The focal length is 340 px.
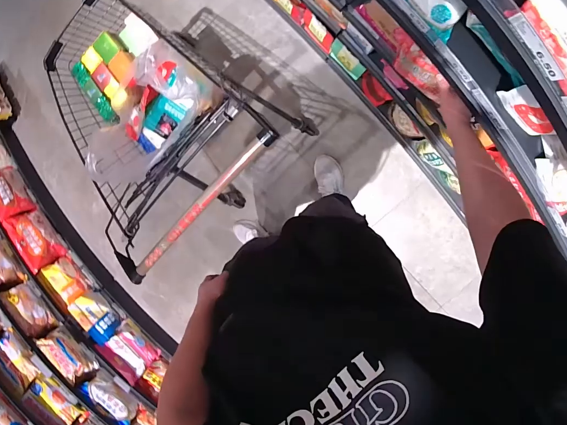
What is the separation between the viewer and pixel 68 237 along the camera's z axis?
1556 mm

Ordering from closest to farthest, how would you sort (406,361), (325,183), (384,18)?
(406,361)
(384,18)
(325,183)

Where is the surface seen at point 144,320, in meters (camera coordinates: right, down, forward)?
(-0.762, 0.597, 1.643)

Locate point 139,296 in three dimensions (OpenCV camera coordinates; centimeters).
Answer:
(-77.9, 46.3, 164.9)

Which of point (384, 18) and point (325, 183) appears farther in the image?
point (325, 183)

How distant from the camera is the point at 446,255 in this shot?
145.0 centimetres

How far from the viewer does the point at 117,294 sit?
5.333 ft

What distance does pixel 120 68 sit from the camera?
0.859 meters

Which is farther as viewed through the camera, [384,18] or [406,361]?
[384,18]

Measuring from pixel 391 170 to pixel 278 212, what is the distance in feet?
1.783

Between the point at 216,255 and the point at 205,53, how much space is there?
915mm

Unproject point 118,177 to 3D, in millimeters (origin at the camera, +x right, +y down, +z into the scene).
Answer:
(-466, -85, 855)

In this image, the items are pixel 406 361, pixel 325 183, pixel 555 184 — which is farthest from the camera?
pixel 325 183

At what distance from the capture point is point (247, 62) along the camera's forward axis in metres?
1.362

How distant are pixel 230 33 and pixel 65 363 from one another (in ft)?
5.344

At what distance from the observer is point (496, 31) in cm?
28.3

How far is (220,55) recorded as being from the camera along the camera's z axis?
134.7cm

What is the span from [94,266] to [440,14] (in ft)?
6.123

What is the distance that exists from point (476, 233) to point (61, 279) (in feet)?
5.645

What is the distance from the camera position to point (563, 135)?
0.303m

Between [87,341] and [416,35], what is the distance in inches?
70.12

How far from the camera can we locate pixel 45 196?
1.565 metres
